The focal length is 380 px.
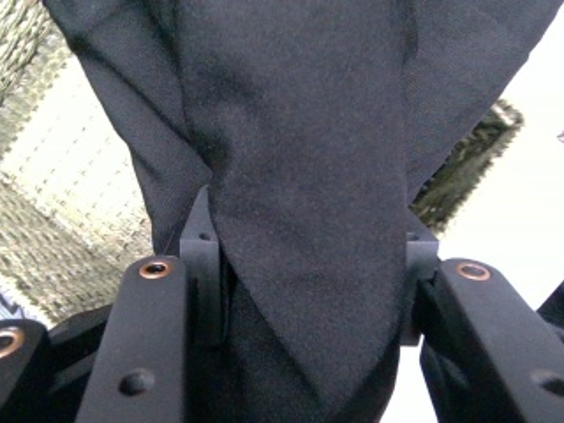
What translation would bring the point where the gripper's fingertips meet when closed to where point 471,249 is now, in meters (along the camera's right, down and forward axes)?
(0.146, 0.028, 0.200)

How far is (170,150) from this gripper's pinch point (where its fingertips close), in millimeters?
54

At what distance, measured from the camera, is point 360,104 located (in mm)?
76

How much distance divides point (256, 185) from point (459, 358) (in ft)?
0.160

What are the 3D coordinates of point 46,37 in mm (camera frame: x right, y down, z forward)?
(-219, -162, 344)

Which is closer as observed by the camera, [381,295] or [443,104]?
[381,295]

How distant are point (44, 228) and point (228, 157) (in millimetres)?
308

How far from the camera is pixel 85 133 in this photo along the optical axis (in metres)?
0.344

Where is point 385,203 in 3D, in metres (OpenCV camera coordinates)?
(0.021, -0.002, 0.078)

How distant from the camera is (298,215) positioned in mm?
78

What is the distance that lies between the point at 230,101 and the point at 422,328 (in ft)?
0.207

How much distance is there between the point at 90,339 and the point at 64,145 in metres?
0.334

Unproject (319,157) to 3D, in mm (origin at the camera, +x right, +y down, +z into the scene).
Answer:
(7, -11, 77)

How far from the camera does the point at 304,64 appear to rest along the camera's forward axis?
0.074 m

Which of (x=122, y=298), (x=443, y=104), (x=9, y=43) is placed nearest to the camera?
(x=122, y=298)

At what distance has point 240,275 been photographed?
0.081 m

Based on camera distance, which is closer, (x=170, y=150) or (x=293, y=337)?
(x=293, y=337)

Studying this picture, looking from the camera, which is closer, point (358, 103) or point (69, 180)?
point (358, 103)

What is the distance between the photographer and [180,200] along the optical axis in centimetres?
13.3

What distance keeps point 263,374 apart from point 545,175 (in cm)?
31.3

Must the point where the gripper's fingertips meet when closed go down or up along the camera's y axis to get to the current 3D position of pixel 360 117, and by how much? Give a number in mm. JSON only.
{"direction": "up", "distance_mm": 21}

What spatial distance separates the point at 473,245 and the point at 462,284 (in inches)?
10.55

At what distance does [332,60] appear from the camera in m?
0.074

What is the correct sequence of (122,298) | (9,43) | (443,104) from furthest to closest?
(9,43) → (443,104) → (122,298)

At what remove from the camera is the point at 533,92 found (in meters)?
0.308

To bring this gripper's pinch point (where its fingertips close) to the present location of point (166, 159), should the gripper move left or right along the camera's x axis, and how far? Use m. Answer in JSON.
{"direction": "left", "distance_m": 0.046}

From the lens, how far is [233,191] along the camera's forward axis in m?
0.082
